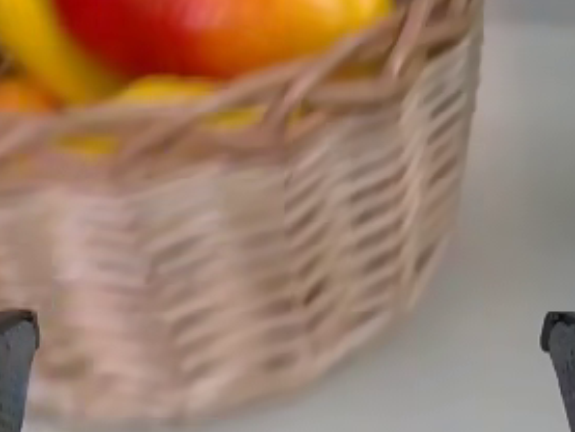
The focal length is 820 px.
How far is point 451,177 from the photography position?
22.2 cm

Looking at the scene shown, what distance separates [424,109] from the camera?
0.19 m

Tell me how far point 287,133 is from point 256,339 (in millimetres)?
61

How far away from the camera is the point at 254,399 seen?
8.95 inches

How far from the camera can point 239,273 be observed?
0.19m

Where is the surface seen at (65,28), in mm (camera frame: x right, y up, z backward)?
(-64, 54, -237)

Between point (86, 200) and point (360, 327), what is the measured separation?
3.64 inches

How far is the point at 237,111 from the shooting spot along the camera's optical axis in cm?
16.9

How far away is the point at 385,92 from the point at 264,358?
7.6cm

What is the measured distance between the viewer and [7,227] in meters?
0.17

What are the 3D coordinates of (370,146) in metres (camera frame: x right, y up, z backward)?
(0.018, 0.015, -0.186)

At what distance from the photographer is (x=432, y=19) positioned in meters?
0.20

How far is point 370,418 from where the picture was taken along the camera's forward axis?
0.23 metres

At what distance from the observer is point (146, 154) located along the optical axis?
0.16m

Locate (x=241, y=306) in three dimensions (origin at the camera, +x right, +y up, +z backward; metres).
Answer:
(-0.011, -0.022, -0.197)

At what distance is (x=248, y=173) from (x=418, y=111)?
0.05 metres
